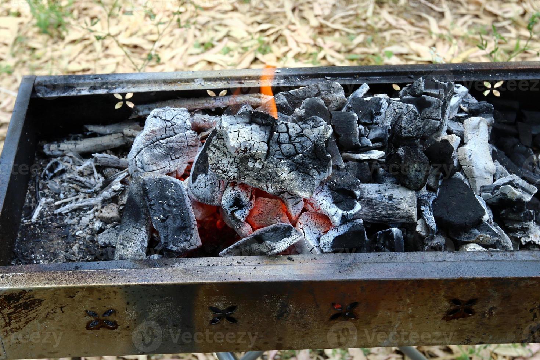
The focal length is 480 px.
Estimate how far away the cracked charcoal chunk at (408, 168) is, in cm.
205.3
